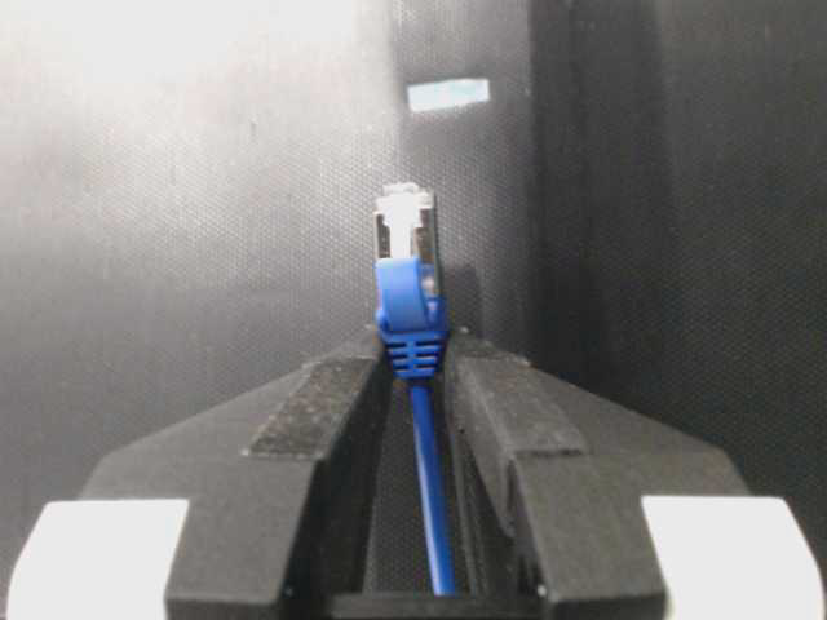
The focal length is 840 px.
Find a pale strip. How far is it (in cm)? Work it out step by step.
Position in the image: (447, 93)
Opposite edges: (409, 99), (487, 89)
Apparent size = √((487 - 409)² + (99 - 89)²) = 79 px
Actual size ≈ 1.7 cm
Distance = focal length × actual size / apparent size = 840 × 1.7 / 79 = 18.1 cm
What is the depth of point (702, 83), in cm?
17.7
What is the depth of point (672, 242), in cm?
17.2
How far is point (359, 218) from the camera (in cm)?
18.1
